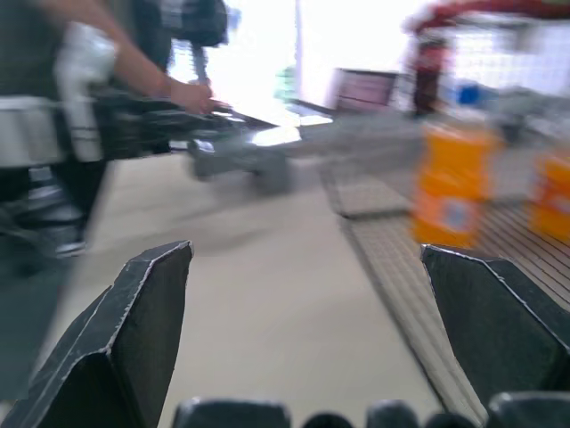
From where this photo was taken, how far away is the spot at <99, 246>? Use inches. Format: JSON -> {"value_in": 15}
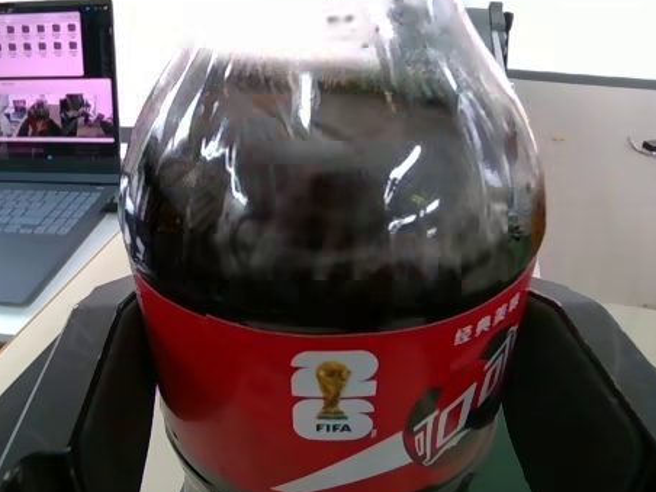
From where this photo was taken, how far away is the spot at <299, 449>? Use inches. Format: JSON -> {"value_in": 3}
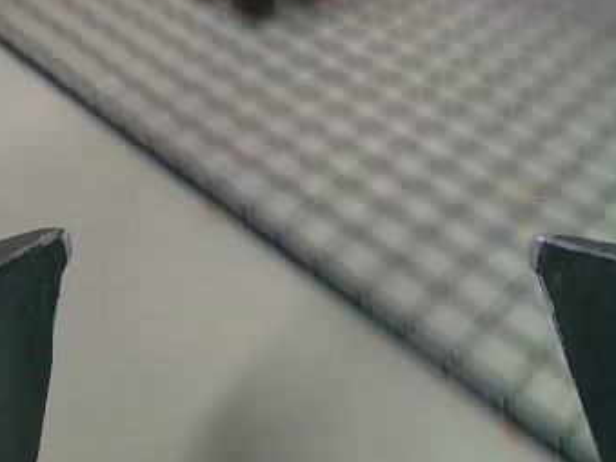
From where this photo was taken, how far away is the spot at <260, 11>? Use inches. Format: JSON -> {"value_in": 10}
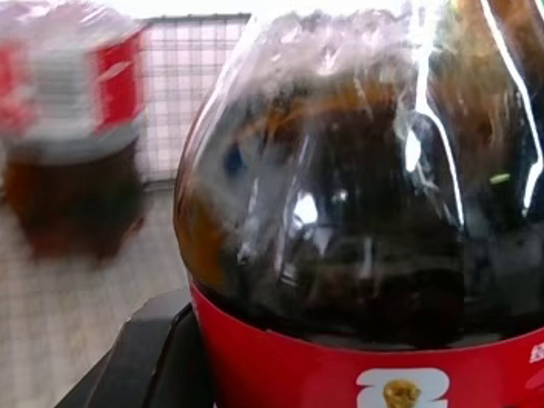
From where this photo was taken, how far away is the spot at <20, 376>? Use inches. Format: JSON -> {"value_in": 9}
